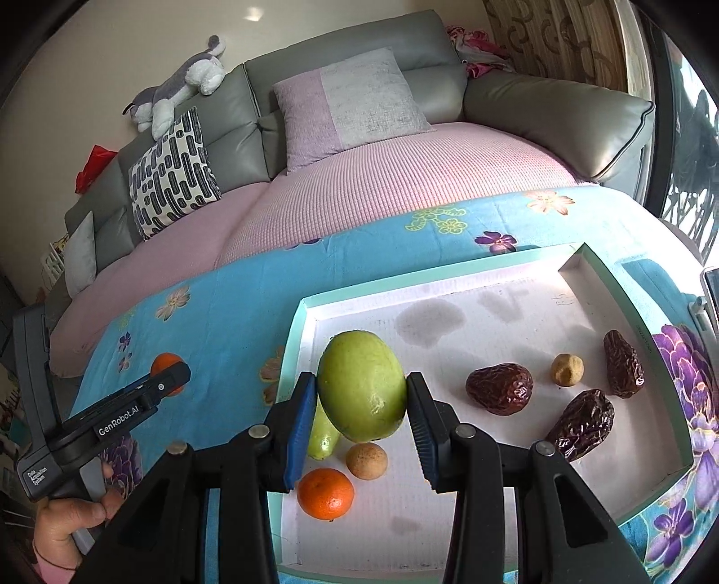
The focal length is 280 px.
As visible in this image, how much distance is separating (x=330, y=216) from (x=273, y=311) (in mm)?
210

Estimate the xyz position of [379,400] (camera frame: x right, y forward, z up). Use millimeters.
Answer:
(8, 104, -36)

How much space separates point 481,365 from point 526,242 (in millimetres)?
167

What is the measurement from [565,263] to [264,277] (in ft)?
1.184

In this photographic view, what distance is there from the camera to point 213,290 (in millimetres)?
380

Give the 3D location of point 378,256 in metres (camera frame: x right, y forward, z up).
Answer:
(0.023, 0.314, 0.060)

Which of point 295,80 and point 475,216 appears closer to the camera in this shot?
point 475,216

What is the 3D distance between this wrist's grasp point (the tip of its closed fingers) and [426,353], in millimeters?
101

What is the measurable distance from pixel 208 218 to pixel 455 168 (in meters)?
0.655

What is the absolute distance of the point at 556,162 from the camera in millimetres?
374

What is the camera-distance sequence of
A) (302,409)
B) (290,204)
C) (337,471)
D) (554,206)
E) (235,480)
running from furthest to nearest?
(290,204)
(554,206)
(337,471)
(302,409)
(235,480)

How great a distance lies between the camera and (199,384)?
26.5cm

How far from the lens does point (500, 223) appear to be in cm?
29.3

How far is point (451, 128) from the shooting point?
1.941 ft

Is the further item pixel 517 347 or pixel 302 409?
pixel 517 347

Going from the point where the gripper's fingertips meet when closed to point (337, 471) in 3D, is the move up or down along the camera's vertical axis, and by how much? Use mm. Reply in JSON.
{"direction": "down", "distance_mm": 67}

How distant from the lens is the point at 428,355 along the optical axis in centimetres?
21.2

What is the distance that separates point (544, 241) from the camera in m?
0.254

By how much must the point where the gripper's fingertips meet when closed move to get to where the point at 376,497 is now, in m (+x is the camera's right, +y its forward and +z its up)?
(0.011, 0.022, -0.088)

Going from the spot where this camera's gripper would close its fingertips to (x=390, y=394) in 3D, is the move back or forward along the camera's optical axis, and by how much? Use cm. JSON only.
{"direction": "back", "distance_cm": 2.2}

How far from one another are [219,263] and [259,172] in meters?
0.533

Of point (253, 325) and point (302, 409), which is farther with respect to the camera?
point (253, 325)

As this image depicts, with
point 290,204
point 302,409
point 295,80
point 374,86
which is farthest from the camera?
point 295,80

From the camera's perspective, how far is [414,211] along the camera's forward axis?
36.2 centimetres

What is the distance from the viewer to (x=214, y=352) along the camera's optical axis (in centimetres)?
29.2

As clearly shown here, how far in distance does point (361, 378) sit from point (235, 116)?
3.677 feet

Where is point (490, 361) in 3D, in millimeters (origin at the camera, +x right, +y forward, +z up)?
(101, 191, -40)
